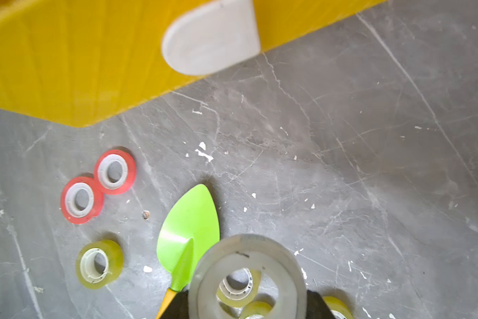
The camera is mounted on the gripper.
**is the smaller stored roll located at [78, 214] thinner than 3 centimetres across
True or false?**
False

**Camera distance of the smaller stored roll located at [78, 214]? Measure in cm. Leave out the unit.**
29.7

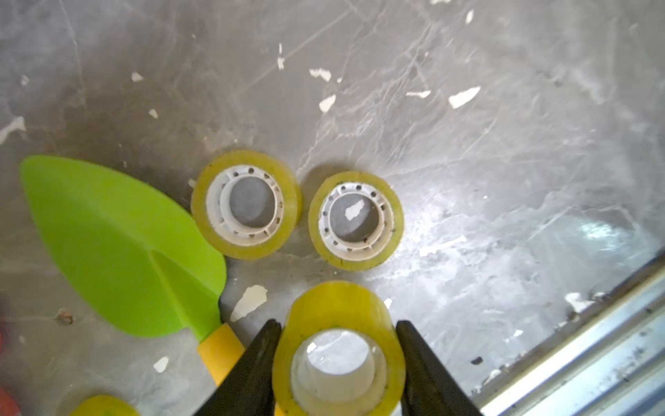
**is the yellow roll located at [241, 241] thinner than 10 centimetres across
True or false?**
True

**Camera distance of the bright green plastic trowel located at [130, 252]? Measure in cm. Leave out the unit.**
12.3

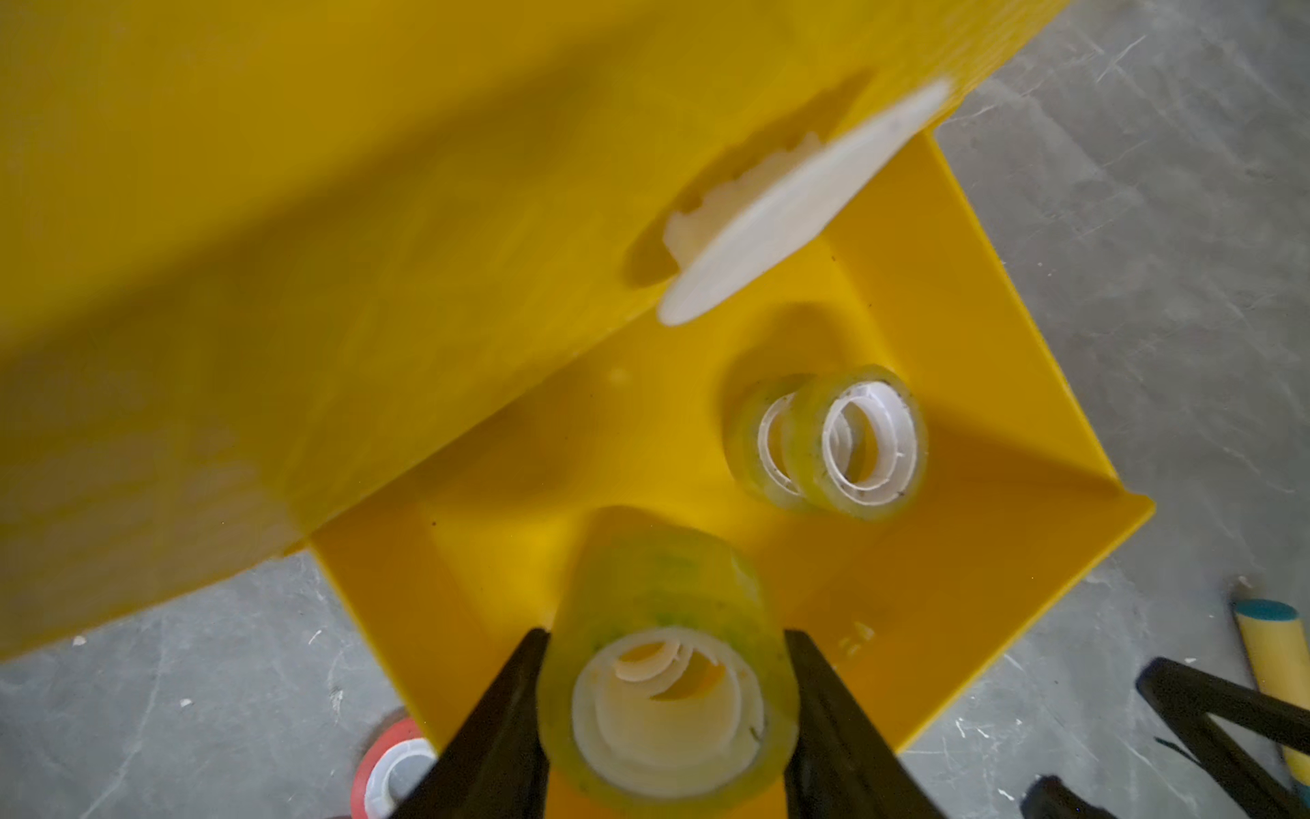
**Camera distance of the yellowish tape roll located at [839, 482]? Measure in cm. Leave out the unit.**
15.1

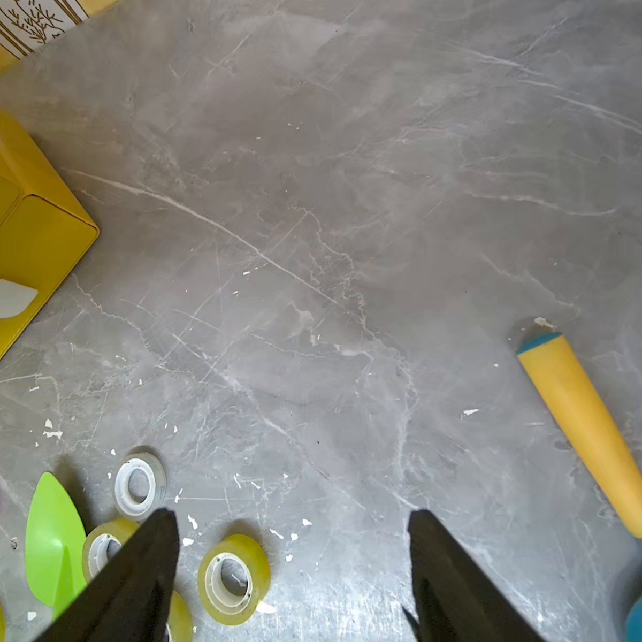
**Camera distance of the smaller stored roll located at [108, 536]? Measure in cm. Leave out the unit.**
28.6

